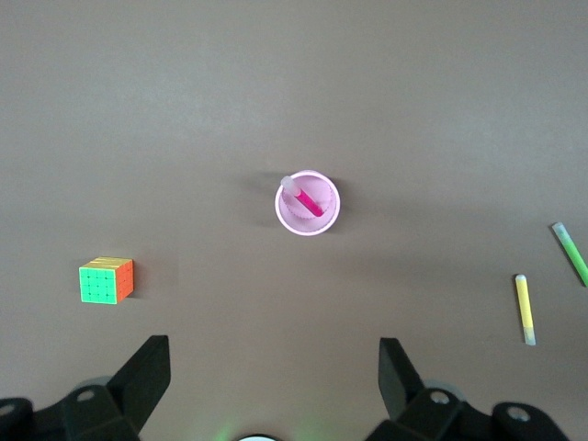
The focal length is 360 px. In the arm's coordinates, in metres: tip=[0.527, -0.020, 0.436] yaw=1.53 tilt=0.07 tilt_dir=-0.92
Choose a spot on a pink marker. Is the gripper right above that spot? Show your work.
Pink marker: at (288, 184)
Going straight down, the gripper lands at: (302, 236)
Error right in the picture ≈ -0.016 m
Error up in the picture ≈ 0.073 m
Picture right, in the arm's axes = (cos(yaw), sin(yaw)) = (cos(1.53), sin(1.53)) = (0.041, 0.999)
Picture up, in the arm's axes = (-sin(yaw), cos(yaw)) = (-0.999, 0.041)
Move = error right × picture right + error up × picture up = -0.016 × (0.041, 0.999) + 0.073 × (-0.999, 0.041) = (-0.074, -0.013) m
New position = tip + move = (0.527, -0.020) + (-0.074, -0.013) = (0.453, -0.033) m
Length of the move = √((-0.074)² + (-0.013)²) = 0.075 m
Lined up (within 0.02 m)? 0.075 ≥ 0.02, so no
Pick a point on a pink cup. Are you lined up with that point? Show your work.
Pink cup: at (297, 213)
Going straight down, the gripper lands at: (302, 236)
Error right in the picture ≈ -0.011 m
Error up in the picture ≈ 0.024 m
Picture right, in the arm's axes = (cos(yaw), sin(yaw)) = (cos(1.53), sin(1.53)) = (0.041, 0.999)
Picture up, in the arm's axes = (-sin(yaw), cos(yaw)) = (-0.999, 0.041)
Move = error right × picture right + error up × picture up = -0.011 × (0.041, 0.999) + 0.024 × (-0.999, 0.041) = (-0.024, -0.010) m
New position = tip + move = (0.527, -0.020) + (-0.024, -0.010) = (0.503, -0.030) m
Length of the move = √((-0.024)² + (-0.010)²) = 0.026 m
Lined up (within 0.02 m)? 0.026 ≥ 0.02, so no
